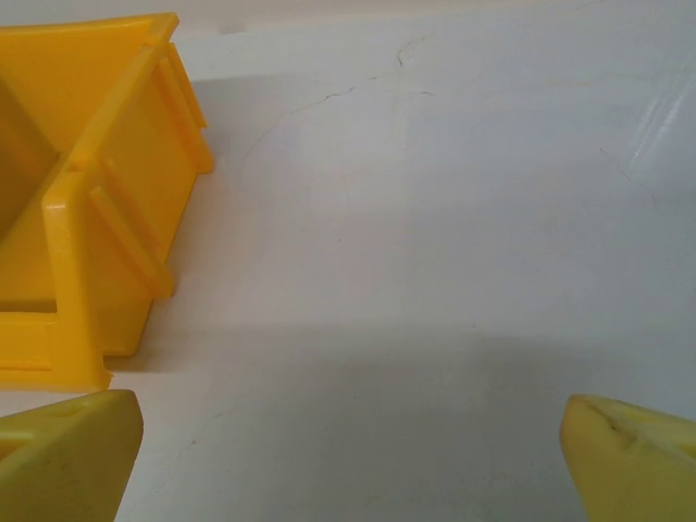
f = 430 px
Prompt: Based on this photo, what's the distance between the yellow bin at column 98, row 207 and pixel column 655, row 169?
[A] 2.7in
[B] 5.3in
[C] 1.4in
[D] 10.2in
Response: D

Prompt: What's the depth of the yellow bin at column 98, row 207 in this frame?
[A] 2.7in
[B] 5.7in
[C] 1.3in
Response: B

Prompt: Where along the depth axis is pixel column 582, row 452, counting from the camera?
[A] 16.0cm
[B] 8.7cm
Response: B

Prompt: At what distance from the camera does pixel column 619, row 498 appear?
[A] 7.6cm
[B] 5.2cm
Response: A

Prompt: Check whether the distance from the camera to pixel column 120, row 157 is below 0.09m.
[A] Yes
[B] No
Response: B

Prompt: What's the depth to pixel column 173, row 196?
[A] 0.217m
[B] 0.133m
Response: A

